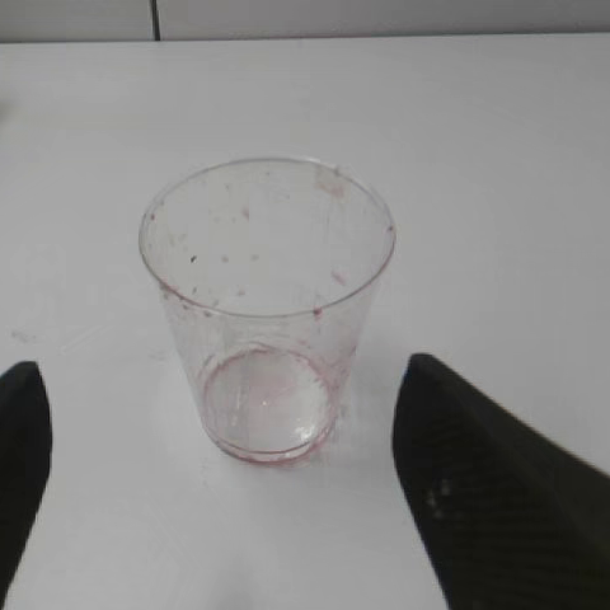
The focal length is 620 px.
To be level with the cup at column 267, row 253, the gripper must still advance 11.4 centimeters.
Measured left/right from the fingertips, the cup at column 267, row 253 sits 1.8 centimeters right.
